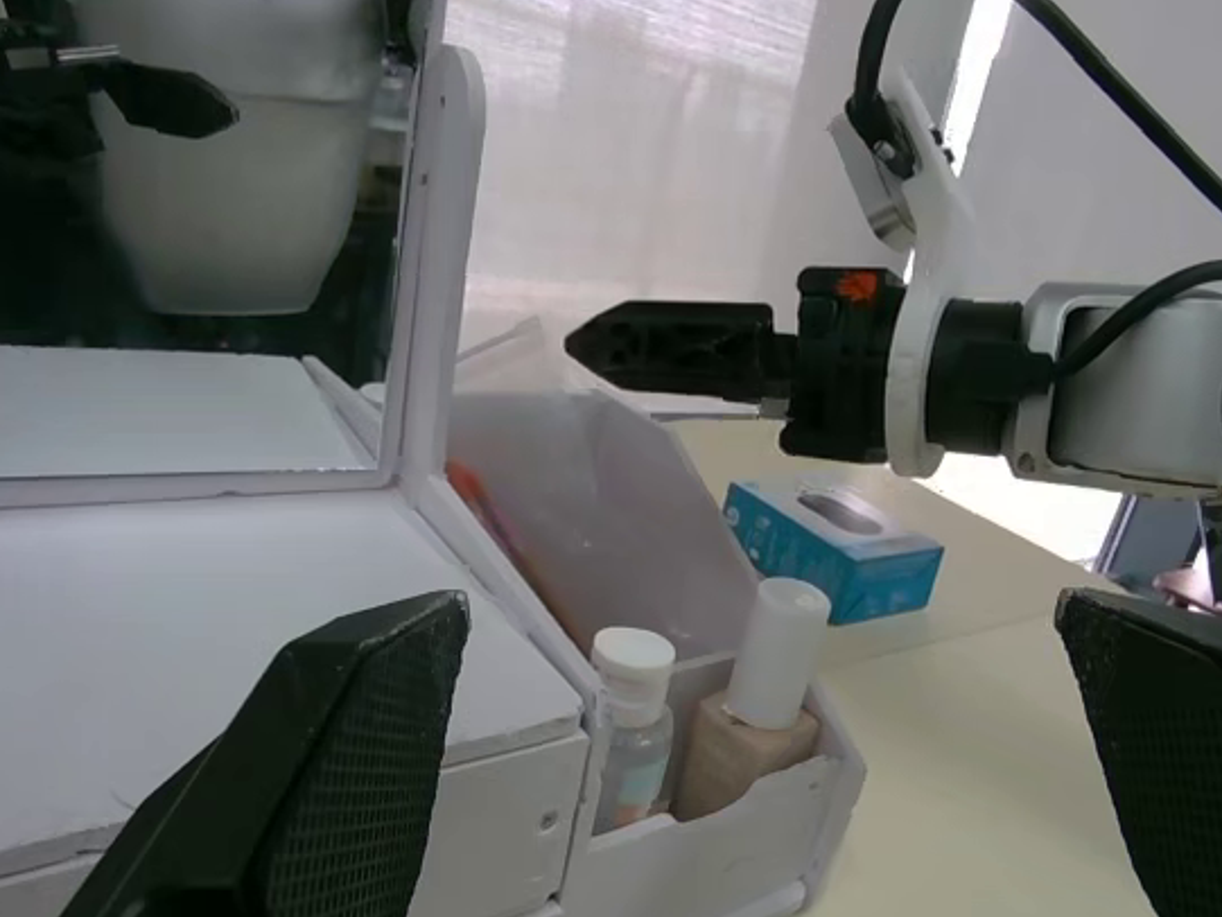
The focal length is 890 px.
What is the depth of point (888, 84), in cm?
23.9
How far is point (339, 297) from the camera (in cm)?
26.3
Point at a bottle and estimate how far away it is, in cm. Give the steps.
Pixel: (633, 662)
Edge pixels: (633, 631), (633, 821)
Size in the image = 821 - 631 = 190 px
Actual size ≈ 5.5 cm
Depth = focal length · actual size / size in the image = 890 · 5.5 / 190 = 25.8 cm
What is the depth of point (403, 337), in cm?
26.4
